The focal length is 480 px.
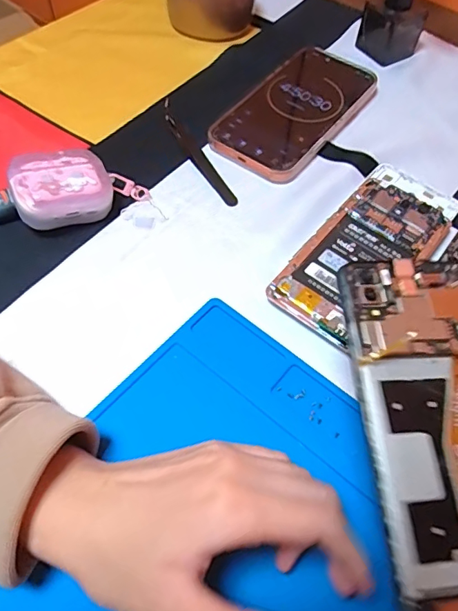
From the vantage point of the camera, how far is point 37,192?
31.9 centimetres

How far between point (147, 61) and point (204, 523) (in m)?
0.421

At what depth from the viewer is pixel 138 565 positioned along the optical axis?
183 millimetres

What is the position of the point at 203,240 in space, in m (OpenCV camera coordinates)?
(-0.018, -0.047, 0.351)

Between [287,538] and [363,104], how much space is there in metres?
0.378

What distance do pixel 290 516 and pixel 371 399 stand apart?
0.181 ft

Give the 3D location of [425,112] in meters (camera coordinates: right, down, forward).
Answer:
(0.180, -0.176, 0.440)

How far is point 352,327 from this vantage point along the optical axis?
0.201 meters

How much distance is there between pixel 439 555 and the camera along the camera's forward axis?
0.173 metres

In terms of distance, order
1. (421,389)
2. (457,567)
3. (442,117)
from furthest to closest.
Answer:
1. (442,117)
2. (421,389)
3. (457,567)

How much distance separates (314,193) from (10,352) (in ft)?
0.802

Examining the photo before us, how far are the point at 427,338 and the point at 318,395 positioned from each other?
9.7 cm

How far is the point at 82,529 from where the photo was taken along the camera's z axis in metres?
0.201

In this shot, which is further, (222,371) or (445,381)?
(222,371)

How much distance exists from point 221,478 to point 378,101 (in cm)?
38.8

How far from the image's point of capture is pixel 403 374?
198 millimetres

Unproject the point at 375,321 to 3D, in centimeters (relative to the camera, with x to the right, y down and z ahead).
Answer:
(6.1, 0.6, 20.1)

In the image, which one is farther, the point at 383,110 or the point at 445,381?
the point at 383,110

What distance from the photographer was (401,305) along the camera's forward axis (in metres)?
0.207

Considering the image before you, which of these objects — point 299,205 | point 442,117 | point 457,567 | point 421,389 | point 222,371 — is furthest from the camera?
point 442,117

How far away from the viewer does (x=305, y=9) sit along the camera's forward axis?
530mm

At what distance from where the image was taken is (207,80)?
0.447m

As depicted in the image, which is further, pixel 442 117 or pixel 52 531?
pixel 442 117
